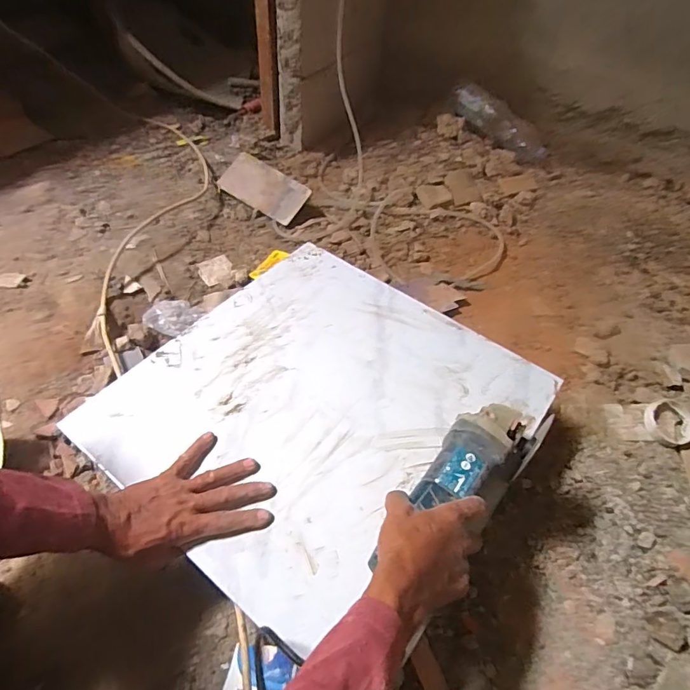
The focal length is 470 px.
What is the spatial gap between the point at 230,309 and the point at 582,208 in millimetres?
977

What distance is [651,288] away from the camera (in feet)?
3.541

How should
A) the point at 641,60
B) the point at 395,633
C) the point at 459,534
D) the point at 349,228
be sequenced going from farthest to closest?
the point at 641,60 → the point at 349,228 → the point at 459,534 → the point at 395,633

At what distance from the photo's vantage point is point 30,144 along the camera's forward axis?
123.0cm

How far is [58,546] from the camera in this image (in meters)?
0.440

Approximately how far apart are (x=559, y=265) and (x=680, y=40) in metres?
0.686

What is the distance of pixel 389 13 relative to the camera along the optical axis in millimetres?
1448

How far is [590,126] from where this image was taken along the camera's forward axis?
4.578 feet

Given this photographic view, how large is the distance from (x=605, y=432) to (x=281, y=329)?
56.1 centimetres

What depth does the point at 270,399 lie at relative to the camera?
2.101 ft

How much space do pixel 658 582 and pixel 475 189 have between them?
937 millimetres

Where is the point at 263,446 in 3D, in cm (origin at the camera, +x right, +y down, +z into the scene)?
(-10.4, 13.0, 59.6)

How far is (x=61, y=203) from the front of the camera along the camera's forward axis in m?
1.083

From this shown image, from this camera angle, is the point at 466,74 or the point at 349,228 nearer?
the point at 349,228

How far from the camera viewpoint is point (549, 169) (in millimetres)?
1322

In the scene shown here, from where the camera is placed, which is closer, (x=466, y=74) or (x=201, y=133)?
(x=201, y=133)

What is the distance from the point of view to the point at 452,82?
1560 mm

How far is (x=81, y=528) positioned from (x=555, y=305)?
0.911 meters

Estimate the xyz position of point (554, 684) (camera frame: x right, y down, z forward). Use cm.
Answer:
(24.7, 40.0, 55.2)

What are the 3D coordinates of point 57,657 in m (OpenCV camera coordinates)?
(-0.321, 0.349, 0.523)

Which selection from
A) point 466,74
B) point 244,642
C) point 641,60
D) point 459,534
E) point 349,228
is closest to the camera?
point 459,534

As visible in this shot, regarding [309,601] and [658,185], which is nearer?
[309,601]

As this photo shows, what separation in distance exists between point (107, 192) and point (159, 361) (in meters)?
0.683
